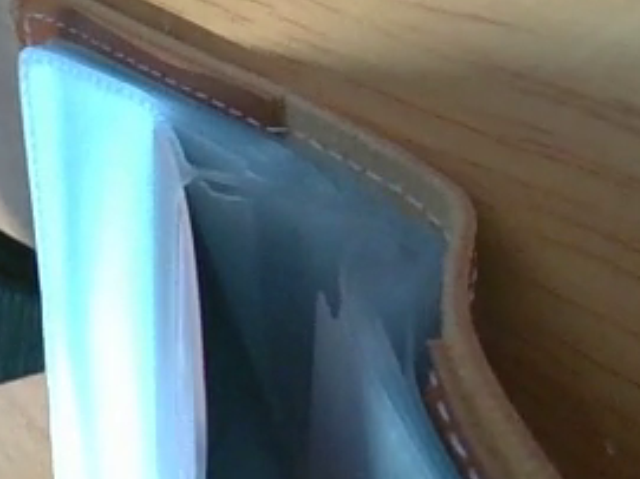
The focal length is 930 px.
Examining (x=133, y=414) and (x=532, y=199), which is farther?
(x=133, y=414)

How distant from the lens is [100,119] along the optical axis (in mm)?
112

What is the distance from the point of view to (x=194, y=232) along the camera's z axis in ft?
0.329

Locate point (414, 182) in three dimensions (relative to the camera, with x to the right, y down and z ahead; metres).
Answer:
(0.008, -0.005, 0.082)

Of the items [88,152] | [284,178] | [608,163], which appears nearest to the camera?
[608,163]

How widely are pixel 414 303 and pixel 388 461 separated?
14mm

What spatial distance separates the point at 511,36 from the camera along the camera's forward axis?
71mm

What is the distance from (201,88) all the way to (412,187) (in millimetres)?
31

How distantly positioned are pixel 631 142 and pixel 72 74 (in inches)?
2.77

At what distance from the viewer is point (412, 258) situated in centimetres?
8.2

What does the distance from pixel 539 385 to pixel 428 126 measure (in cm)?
2.3

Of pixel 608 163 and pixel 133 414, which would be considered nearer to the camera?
pixel 608 163

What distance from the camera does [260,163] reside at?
3.72 inches

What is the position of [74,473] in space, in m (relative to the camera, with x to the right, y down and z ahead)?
(-0.040, 0.039, 0.148)

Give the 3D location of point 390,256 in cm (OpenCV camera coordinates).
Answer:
(0.6, 0.2, 8.4)

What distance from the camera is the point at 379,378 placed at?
0.273ft

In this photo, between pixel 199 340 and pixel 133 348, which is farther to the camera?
pixel 133 348

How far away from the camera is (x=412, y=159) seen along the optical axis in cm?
8.2

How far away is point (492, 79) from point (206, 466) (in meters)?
0.056

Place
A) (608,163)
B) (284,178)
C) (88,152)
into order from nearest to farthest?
(608,163) < (284,178) < (88,152)

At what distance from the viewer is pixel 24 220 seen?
17.1cm

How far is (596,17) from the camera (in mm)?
66
